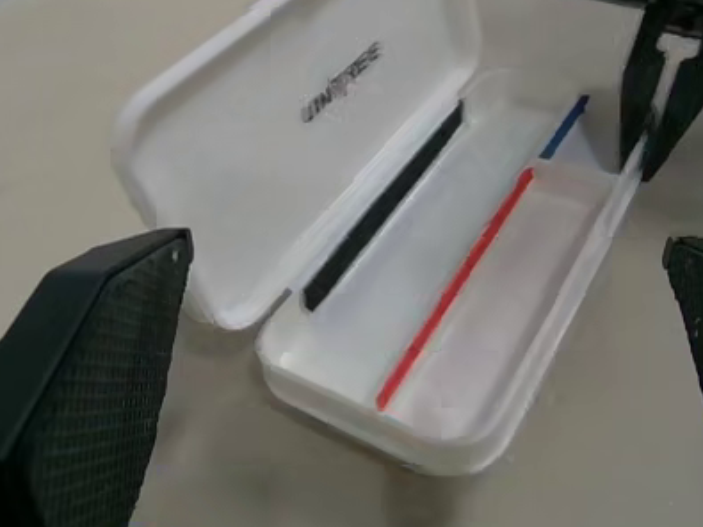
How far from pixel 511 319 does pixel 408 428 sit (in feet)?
0.201

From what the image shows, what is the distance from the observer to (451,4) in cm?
30.8

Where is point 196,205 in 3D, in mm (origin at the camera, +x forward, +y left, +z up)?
(209, 46, 17)

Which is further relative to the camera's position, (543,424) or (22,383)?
(543,424)

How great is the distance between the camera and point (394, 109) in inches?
11.16

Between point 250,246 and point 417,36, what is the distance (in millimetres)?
125

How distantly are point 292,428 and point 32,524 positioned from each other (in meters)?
0.174

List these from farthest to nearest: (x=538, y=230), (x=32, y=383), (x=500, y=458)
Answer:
(x=538, y=230) > (x=500, y=458) > (x=32, y=383)

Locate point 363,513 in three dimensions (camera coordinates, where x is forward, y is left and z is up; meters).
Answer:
(0.208, -0.004, -0.073)

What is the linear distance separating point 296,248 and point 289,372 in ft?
0.143

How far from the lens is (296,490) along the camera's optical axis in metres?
0.217

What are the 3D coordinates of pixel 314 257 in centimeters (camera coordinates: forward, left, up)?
(24.7, 1.3, 0.2)

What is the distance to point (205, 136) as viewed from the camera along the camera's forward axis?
206mm

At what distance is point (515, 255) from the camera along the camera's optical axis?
27.1 centimetres

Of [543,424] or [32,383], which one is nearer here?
[32,383]

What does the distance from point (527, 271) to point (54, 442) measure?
0.220 metres

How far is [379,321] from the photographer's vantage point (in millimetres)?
255

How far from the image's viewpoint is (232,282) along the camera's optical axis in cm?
22.7

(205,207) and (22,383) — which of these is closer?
(22,383)

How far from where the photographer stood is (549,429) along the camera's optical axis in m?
0.215

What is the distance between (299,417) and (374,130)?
113 millimetres

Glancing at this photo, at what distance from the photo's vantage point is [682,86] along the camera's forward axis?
273 mm

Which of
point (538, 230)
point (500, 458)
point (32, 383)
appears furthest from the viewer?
point (538, 230)
